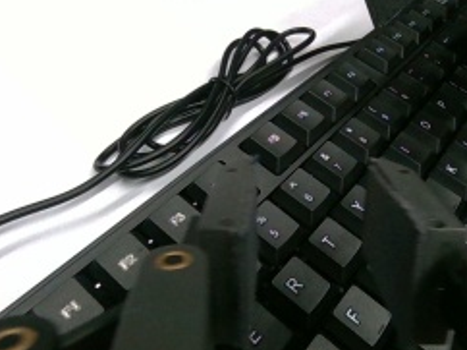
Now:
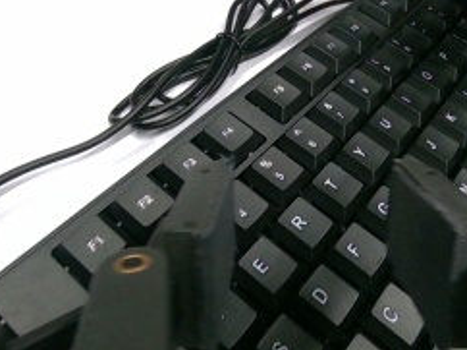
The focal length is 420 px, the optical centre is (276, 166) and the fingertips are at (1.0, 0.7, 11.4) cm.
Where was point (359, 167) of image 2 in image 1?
[357, 221]
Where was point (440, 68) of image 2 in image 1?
[439, 117]
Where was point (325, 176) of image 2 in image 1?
[322, 233]
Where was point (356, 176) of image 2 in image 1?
[354, 233]
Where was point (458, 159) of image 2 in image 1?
[461, 214]
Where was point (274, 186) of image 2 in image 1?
[269, 244]
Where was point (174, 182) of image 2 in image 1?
[160, 238]
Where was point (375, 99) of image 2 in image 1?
[373, 149]
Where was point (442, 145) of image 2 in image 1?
[444, 199]
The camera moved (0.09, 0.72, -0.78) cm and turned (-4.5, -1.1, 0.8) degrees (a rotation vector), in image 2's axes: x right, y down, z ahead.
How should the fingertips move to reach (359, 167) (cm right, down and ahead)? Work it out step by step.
In image 1: (357, 221)
Lens distortion: small
With the camera's turn undone = (357, 221) rotated by (4.5, 1.1, -0.8) degrees = (365, 187)
Shift in y = 187 - 167 = 20 px
Pixels from centre = 187 - 166 = 21 px
Depth = (focal length · move down - pixels from centre · move ahead) / shift = (420 · 0.72 - 21 · (-0.78)) / 20 = (302.4 - (-16.38)) / 20 = 318.78 / 20 = 15.9 cm
Right of the camera = (x - centre x) · depth / focal length = (359 - 276) · 15.9 / 420 = 3.1 cm
Down from the camera = (y - centre y) · depth / focal length = (167 - 166) · 15.9 / 420 = 0.0 cm
From the fingertips = (right, down, depth) - fingertips = (3.1, 0.0, 15.9) - (1.0, 0.7, 11.4) = (2.1, -0.7, 4.5) cm
Between the fingers? no
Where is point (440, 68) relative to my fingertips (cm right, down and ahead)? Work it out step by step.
In image 1: (439, 117)
Lens distortion: small
With the camera's turn undone = (439, 117) rotated by (4.5, 1.1, -0.8) degrees = (450, 80)
Shift in y = 80 - 68 = 12 px
Pixels from centre = 80 - 166 = -86 px
Depth = (focal length · move down - pixels from centre · move ahead) / shift = (420 · 0.72 - (-86) · (-0.78)) / 12 = (302.4 - 67.08) / 12 = 235.32 / 12 = 19.6 cm
Right of the camera = (x - centre x) · depth / focal length = (440 - 276) · 19.6 / 420 = 7.7 cm
Down from the camera = (y - centre y) · depth / focal length = (68 - 166) · 19.6 / 420 = -4.6 cm
From the fingertips = (right, down, depth) - fingertips = (7.7, -4.6, 19.6) - (1.0, 0.7, 11.4) = (6.7, -5.3, 8.2) cm
Between the fingers? no
